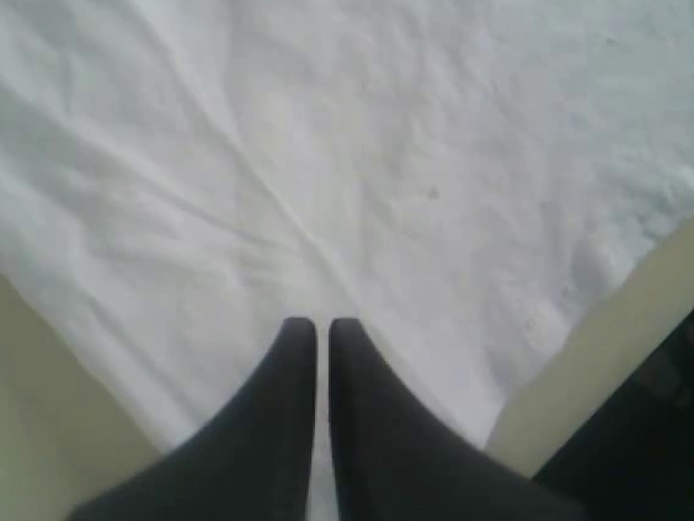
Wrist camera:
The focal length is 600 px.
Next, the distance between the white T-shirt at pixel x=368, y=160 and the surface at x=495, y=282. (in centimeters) 8.3 cm
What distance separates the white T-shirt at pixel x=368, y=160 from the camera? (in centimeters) 25.8 cm
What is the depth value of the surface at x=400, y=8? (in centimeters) 26.3 cm
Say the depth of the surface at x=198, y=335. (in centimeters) 23.3 cm
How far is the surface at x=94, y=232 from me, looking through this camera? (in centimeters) 21.9 cm
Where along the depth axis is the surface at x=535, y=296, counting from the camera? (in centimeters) 29.1 cm
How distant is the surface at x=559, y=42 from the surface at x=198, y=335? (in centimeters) 21.7 cm
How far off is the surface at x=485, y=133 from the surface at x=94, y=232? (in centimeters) 17.4 cm
